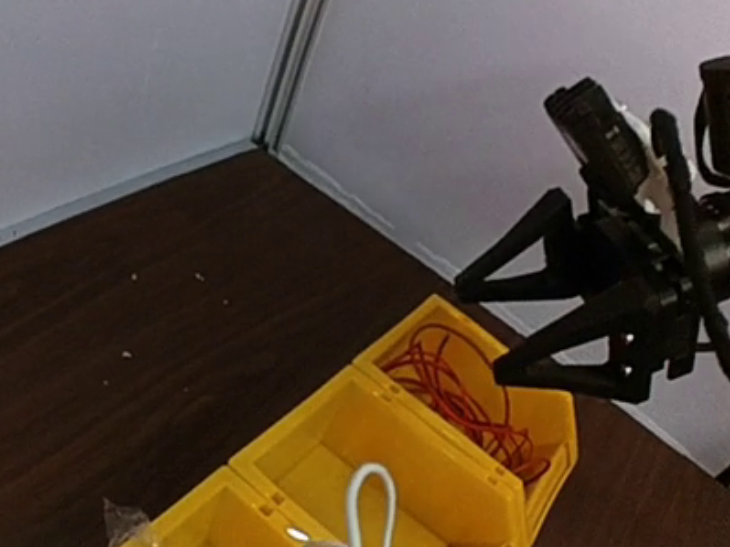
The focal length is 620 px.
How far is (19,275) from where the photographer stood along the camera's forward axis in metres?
0.460

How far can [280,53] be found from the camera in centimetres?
71.1

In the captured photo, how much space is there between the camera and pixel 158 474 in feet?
1.248

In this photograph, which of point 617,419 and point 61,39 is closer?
point 61,39

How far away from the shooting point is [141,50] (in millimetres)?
528

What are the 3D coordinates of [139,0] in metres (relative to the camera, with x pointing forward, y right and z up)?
(0.488, -0.199, 0.243)

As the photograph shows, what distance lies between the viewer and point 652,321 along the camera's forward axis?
0.806ft

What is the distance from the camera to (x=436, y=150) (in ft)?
2.225

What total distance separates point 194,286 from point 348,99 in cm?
31.4

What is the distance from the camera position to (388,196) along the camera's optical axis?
0.737 m

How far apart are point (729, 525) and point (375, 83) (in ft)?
2.015

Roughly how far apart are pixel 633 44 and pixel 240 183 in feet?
1.419

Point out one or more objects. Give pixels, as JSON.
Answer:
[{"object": "white cable", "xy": [354, 514]}]

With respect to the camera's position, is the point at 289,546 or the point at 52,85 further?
the point at 52,85

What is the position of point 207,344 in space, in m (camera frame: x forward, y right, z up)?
(0.481, -0.126, -0.057)

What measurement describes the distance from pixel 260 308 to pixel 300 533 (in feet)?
0.847

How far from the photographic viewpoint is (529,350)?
27.0cm

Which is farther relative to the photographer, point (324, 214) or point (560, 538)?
point (324, 214)
